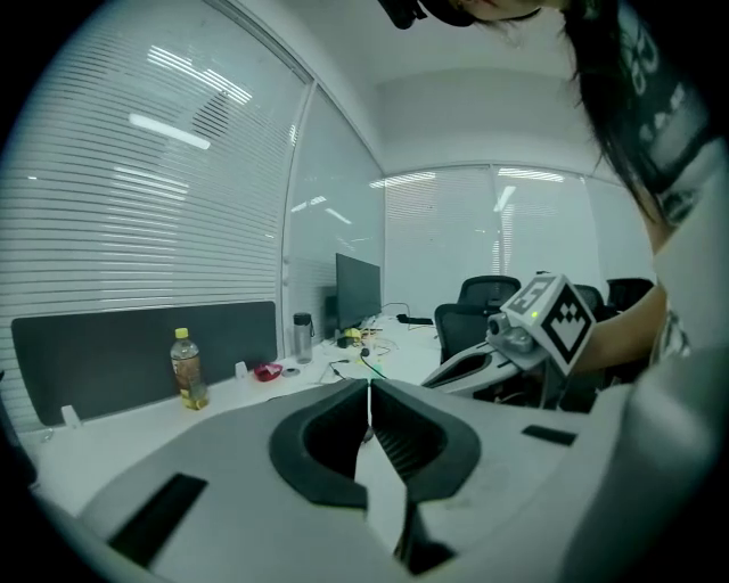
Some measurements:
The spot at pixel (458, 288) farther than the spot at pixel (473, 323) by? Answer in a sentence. Measured from the camera, the spot at pixel (458, 288) sits behind the spot at pixel (473, 323) by 87.8 centimetres.
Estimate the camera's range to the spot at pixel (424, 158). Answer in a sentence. From where the picture was taken, the spot at pixel (424, 158) is about 159.1 centimetres away.
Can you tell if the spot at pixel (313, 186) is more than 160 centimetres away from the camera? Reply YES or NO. NO
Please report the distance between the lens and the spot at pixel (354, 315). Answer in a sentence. The spot at pixel (354, 315) is at a depth of 94.0 centimetres.
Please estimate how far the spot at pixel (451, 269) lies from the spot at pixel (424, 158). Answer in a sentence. The 3D distance between the spot at pixel (451, 269) and the spot at pixel (424, 158) comes to 129.3 centimetres.
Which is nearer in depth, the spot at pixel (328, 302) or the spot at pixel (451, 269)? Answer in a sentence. Comparing how far the spot at pixel (328, 302) and the spot at pixel (451, 269) are from the camera, the nearer is the spot at pixel (328, 302).
